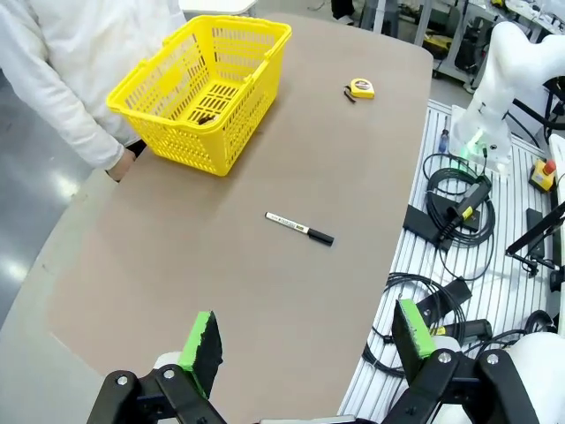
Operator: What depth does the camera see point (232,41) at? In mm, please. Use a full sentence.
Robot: The distance between the lens and point (232,41) is 675 mm.
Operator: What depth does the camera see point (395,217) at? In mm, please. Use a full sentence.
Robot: The distance between the lens and point (395,217) is 608 mm.
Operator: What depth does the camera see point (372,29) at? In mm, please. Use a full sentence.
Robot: The distance between the lens and point (372,29) is 2027 mm.
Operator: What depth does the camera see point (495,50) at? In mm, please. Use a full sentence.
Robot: The distance between the lens and point (495,50) is 624 mm.
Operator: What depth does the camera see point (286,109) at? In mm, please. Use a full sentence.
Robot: The distance between the lens and point (286,109) is 734 mm.
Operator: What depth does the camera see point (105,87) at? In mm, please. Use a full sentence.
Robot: The distance between the lens and point (105,87) is 624 mm.
